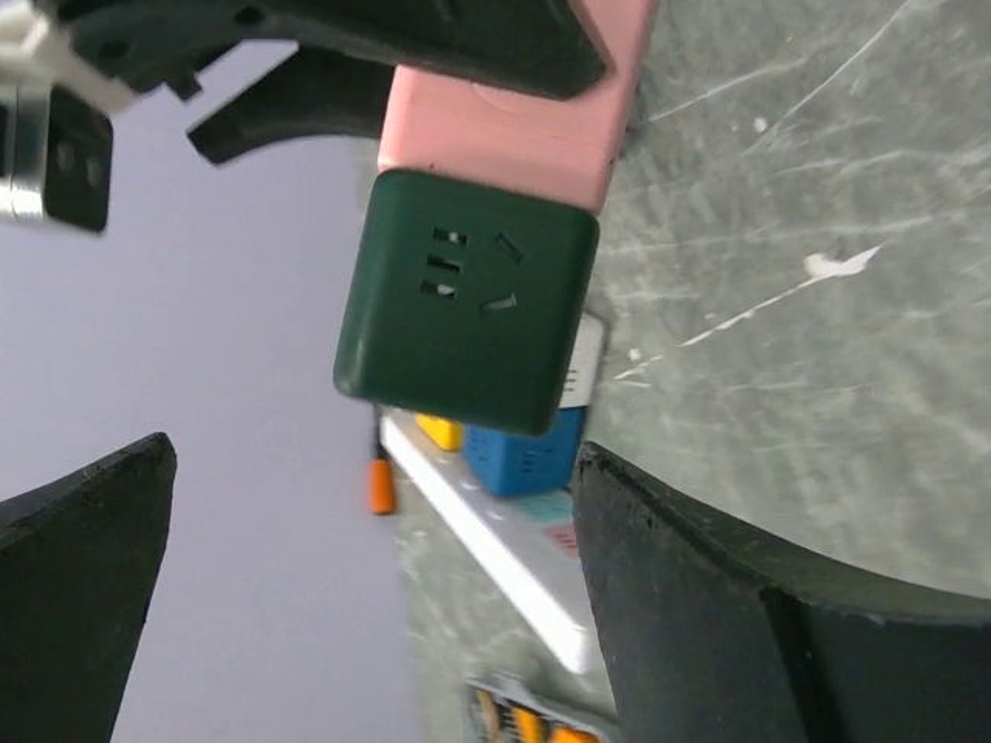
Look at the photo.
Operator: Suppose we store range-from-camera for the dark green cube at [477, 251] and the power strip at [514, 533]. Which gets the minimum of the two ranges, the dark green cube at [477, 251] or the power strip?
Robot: The dark green cube
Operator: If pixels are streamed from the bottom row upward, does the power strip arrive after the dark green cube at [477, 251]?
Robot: No
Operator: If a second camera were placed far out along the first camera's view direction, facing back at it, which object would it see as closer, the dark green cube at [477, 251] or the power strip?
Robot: The power strip
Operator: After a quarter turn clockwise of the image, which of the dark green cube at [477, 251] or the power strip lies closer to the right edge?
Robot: The dark green cube
